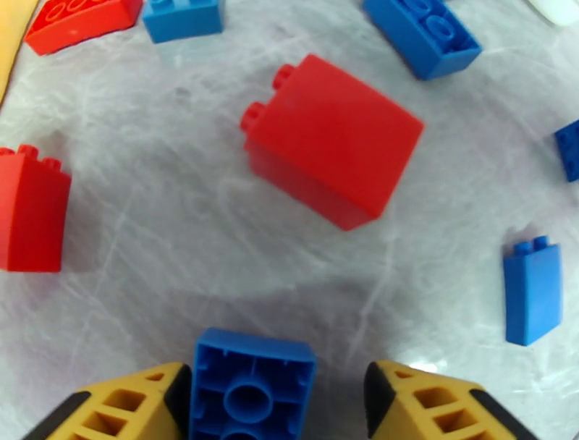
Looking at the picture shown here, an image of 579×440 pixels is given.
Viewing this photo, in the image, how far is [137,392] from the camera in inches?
2.62

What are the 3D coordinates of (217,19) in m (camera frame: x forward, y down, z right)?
(0.099, -0.083, -0.025)

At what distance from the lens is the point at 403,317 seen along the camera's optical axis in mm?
98

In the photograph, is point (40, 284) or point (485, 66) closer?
point (40, 284)

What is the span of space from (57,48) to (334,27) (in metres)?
0.141

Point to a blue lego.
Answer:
(254, 387)

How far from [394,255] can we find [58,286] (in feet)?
0.421

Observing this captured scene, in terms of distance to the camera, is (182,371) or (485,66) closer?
(182,371)

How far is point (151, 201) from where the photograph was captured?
9.9 cm

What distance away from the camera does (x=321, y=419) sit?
92 millimetres

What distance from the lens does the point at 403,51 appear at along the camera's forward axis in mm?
104

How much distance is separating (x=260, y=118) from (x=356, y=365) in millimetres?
84

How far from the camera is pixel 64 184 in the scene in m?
0.094

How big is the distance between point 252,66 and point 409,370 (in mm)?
120

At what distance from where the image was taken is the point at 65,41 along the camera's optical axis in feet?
0.319

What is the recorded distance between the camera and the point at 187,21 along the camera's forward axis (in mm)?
96

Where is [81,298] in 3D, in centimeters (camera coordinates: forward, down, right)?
(9.3, 2.7, -7.5)
